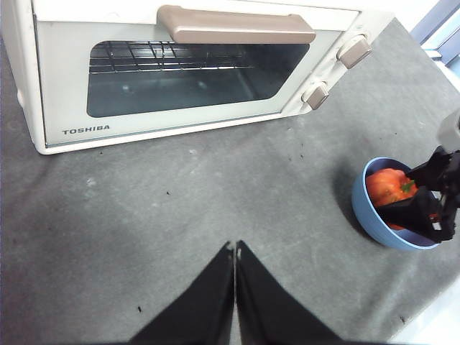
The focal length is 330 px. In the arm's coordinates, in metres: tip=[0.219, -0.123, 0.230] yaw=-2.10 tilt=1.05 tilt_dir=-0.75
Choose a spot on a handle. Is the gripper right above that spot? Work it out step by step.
Handle: at (187, 25)
Where the gripper would land: (153, 340)
Gap right in the picture: about -0.031 m (measured parallel to the ground, though from here the point appears right of the landing spot)
Gap up in the picture: about 0.154 m
Picture right, in the arm's axes = (cos(yaw), sin(yaw)) = (cos(-2.10), sin(-2.10)) = (-0.505, -0.863)
Picture up, in the arm's axes = (-sin(yaw), cos(yaw)) = (0.863, -0.505)
Move = gap right * picture right + gap up * picture up = -0.031 * (-0.505, -0.863) + 0.154 * (0.863, -0.505) = (0.149, -0.051) m
Goal = tip + move = (0.219, -0.123) + (0.149, -0.051) = (0.368, -0.174) m
Distance to move = sqrt(0.149^2 + (-0.051)^2) = 0.157 m
Lined up (within 0.02 m)? 0.157 >= 0.02, so no
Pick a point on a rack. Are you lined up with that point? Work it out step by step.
Rack: at (136, 55)
Where the gripper would land: (153, 340)
Gap right in the picture: about -0.074 m
Gap up in the picture: about 0.302 m
Picture right, in the arm's axes = (cos(yaw), sin(yaw)) = (cos(-2.10), sin(-2.10)) = (-0.505, -0.863)
Picture up, in the arm's axes = (-sin(yaw), cos(yaw)) = (0.863, -0.505)
Move = gap right * picture right + gap up * picture up = -0.074 * (-0.505, -0.863) + 0.302 * (0.863, -0.505) = (0.298, -0.089) m
Goal = tip + move = (0.219, -0.123) + (0.298, -0.089) = (0.517, -0.212) m
Distance to move = sqrt(0.298^2 + (-0.089)^2) = 0.311 m
Lined up (within 0.02 m)? 0.311 >= 0.02, so no
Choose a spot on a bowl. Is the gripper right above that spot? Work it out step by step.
Bowl: at (382, 231)
Where the gripper would land: (153, 340)
Gap right in the picture: about 0.260 m
Gap up in the picture: about 0.130 m
Picture right, in the arm's axes = (cos(yaw), sin(yaw)) = (cos(-2.10), sin(-2.10)) = (-0.505, -0.863)
Picture up, in the arm's axes = (-sin(yaw), cos(yaw)) = (0.863, -0.505)
Move = gap right * picture right + gap up * picture up = 0.260 * (-0.505, -0.863) + 0.130 * (0.863, -0.505) = (-0.019, -0.290) m
Goal = tip + move = (0.219, -0.123) + (-0.019, -0.290) = (0.200, -0.413) m
Distance to move = sqrt((-0.019)^2 + (-0.290)^2) = 0.291 m
Lined up (within 0.02 m)? 0.291 >= 0.02, so no
